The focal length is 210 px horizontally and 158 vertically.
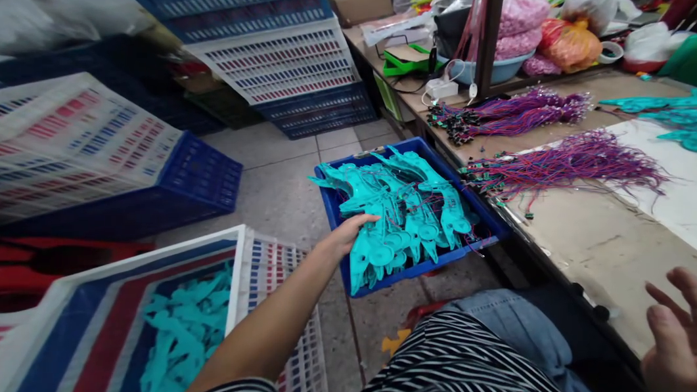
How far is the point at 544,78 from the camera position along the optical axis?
18.58 inches

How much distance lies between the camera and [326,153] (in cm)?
175.5

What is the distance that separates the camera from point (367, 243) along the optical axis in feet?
1.298

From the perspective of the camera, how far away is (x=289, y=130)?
76.85 inches

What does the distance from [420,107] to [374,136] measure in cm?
107.3

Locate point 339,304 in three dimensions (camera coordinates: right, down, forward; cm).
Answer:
(-2.7, 65.1, 105.3)

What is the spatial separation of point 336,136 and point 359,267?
5.456 ft

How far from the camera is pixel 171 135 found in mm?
1637

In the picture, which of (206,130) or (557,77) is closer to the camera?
(557,77)

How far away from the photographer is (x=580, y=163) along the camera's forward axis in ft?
0.902

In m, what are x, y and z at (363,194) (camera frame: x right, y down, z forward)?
(0.033, -0.003, 0.484)

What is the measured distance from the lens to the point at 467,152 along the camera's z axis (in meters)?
0.432

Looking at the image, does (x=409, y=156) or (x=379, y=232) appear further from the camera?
(x=409, y=156)

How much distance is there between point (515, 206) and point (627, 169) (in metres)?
0.232

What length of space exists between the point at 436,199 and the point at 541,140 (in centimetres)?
31.7

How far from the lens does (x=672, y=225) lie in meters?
0.183

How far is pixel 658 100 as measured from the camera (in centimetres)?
27.4

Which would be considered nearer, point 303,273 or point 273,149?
point 303,273

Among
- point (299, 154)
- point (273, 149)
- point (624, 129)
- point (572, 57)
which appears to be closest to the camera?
point (624, 129)

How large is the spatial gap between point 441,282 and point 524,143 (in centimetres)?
84.9

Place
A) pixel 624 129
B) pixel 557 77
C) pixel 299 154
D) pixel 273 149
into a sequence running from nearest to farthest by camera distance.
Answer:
pixel 624 129, pixel 557 77, pixel 299 154, pixel 273 149

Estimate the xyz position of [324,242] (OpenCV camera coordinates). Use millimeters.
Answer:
(-34, 102, 388)

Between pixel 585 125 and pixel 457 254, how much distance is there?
1.729ft
